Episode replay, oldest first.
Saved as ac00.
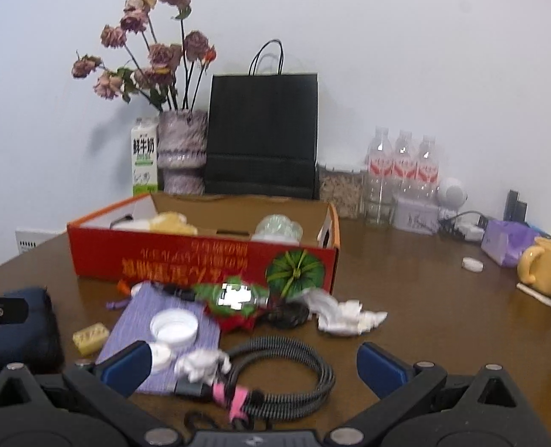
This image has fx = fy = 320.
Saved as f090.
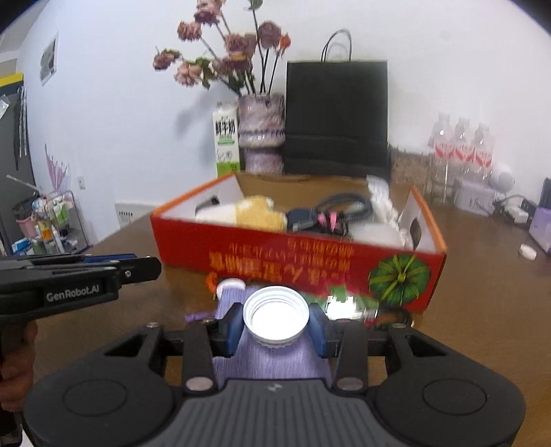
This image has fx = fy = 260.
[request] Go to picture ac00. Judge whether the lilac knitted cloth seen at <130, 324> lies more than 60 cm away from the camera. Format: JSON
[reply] {"result": false}
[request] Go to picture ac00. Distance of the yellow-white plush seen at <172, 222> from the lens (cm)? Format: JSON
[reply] {"result_cm": 40.9}
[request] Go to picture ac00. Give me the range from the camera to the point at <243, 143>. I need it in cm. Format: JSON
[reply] {"result_cm": 71.0}
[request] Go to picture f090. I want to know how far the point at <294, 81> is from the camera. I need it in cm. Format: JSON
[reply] {"result_cm": 53.1}
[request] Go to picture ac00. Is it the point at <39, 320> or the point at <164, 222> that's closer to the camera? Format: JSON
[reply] {"result": "point at <39, 320>"}
